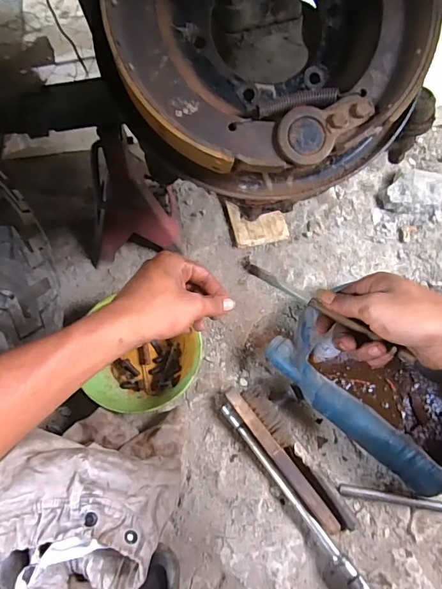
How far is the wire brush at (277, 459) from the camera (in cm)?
63.5
